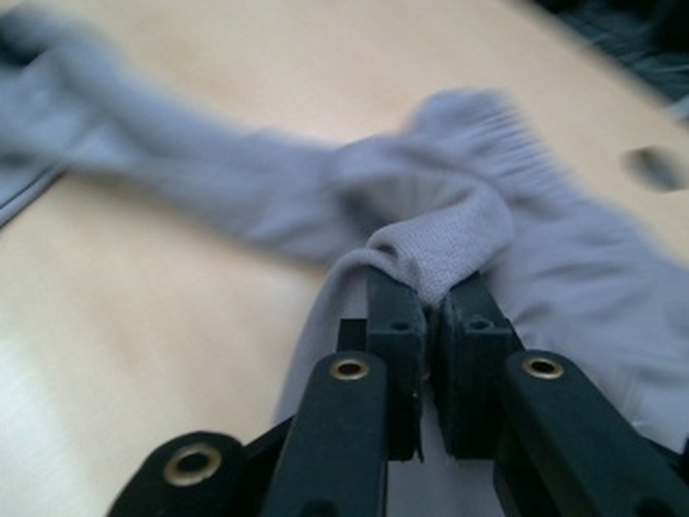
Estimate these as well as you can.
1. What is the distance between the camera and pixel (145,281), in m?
Around 0.26 meters.
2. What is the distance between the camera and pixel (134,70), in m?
Around 0.35 meters.
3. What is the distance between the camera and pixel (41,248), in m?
Around 0.26 meters.
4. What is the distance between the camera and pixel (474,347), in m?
Around 0.08 meters.
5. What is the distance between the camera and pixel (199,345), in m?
Around 0.24 meters.
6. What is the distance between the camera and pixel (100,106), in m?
Around 0.27 meters.
